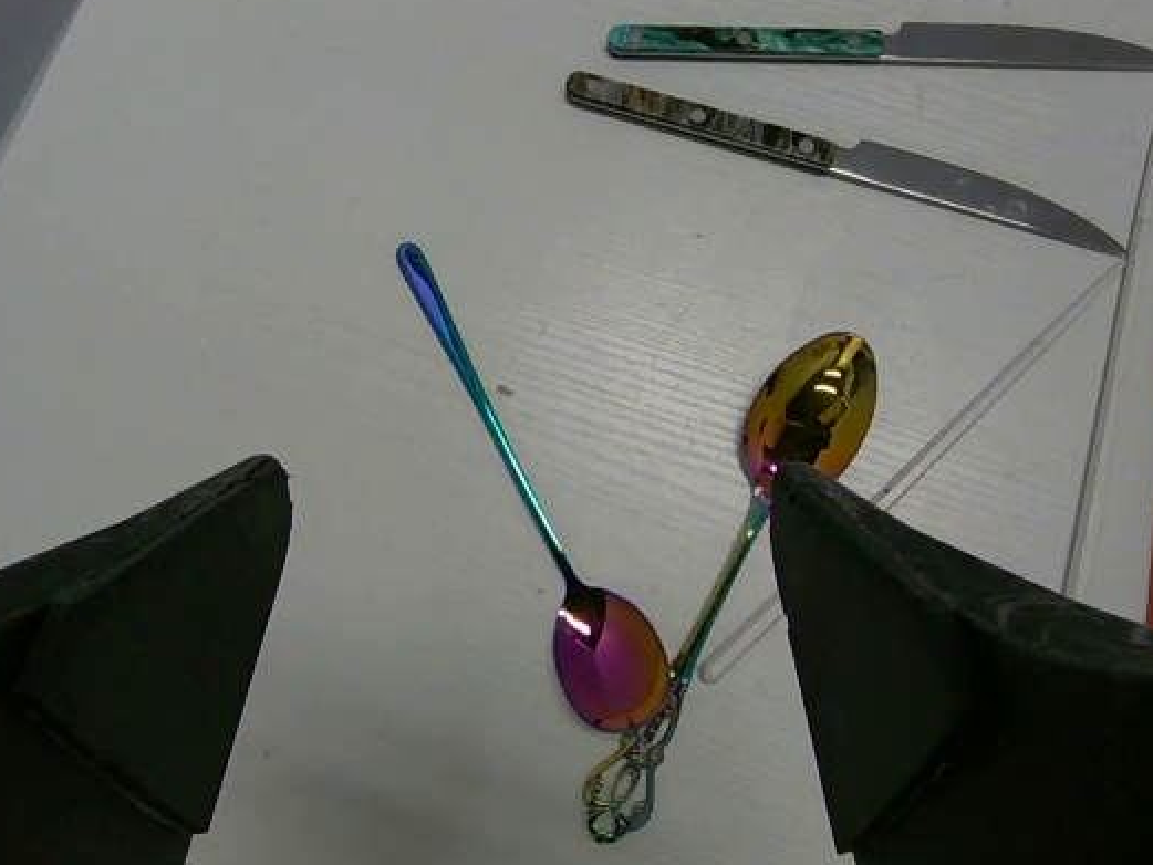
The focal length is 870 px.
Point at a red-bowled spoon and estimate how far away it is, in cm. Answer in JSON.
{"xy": [607, 660], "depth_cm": 30.5}
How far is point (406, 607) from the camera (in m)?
0.334
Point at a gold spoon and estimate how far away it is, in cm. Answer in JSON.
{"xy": [811, 403], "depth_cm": 31.1}
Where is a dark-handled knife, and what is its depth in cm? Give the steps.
Position in the image: (839, 160)
Edges: (566, 80), (1103, 230)
Size in pixels = sqrt((1103 - 566)^2 + (230 - 80)^2) = 558 px
Actual size: about 22.7 cm
Distance from the camera = focal length * actual size / size in pixels = 870 * 22.7 / 558 = 35.4 cm
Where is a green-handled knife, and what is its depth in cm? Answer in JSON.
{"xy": [884, 43], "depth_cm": 36.6}
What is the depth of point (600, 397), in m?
0.346
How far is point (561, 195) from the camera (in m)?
0.364
